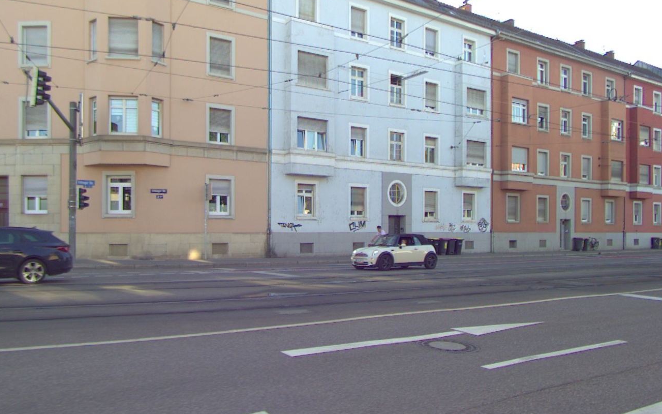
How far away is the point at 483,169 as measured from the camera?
36.0m

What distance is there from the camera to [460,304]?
9.75 meters

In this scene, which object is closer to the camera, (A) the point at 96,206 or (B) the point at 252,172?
(A) the point at 96,206

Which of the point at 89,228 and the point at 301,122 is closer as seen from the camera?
the point at 89,228

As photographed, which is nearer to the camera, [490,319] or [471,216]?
[490,319]

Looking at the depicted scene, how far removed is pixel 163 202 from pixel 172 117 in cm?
389

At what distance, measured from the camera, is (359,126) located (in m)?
30.6

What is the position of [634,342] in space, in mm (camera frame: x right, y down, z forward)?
(3959, 1718, 7040)

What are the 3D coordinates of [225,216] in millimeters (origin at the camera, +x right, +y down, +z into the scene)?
(-5297, 480, 25074)

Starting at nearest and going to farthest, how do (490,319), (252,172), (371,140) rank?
(490,319), (252,172), (371,140)

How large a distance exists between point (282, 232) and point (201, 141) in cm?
631

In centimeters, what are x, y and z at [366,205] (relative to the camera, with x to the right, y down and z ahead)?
(203, -3, 3053)

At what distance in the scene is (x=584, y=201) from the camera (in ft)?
147

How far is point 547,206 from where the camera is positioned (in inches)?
1631

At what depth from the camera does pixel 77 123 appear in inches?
752

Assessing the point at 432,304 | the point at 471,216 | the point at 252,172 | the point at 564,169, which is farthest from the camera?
the point at 564,169

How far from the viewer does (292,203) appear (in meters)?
27.4

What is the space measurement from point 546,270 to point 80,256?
14.9m

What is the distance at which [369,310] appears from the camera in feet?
28.3

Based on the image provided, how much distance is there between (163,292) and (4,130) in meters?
17.8

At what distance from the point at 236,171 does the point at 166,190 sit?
378 cm

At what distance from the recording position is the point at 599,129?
45793 millimetres

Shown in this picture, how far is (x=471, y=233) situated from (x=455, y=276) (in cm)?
2178
